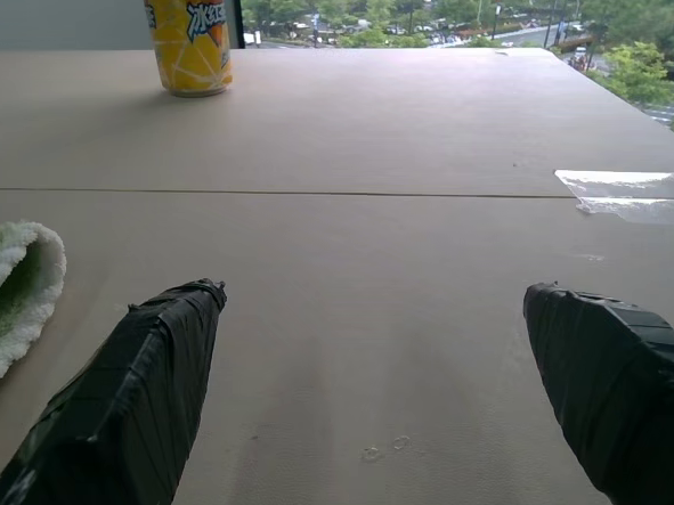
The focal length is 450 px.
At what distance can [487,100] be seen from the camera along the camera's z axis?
15.72 inches

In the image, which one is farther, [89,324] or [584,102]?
[584,102]

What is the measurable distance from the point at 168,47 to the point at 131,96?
0.068 m

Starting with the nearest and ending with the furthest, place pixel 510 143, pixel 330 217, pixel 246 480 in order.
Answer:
pixel 246 480
pixel 330 217
pixel 510 143

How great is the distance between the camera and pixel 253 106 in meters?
0.388

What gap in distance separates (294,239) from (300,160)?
9.3 centimetres

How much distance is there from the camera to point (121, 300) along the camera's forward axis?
0.171 meters

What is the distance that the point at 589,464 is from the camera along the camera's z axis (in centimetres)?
7.6

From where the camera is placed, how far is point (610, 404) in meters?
0.071

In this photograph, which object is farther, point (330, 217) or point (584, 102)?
point (584, 102)

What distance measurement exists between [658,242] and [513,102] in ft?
0.734

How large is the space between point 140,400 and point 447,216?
19.3cm

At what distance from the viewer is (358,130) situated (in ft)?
1.099

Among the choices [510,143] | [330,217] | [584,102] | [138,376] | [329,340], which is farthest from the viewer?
[584,102]

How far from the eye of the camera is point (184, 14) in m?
0.369

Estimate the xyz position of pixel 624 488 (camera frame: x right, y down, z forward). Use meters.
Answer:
(0.044, 0.036, 0.068)

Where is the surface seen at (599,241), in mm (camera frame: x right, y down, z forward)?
(124, -5, 213)

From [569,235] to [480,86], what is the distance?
274 mm

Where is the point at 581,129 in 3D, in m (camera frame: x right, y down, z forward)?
(0.183, -0.092, 0.338)

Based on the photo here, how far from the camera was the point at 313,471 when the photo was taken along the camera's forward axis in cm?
11.8

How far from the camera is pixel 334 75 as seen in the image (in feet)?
1.566

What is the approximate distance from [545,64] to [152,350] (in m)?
0.590

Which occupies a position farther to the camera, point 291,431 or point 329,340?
point 329,340
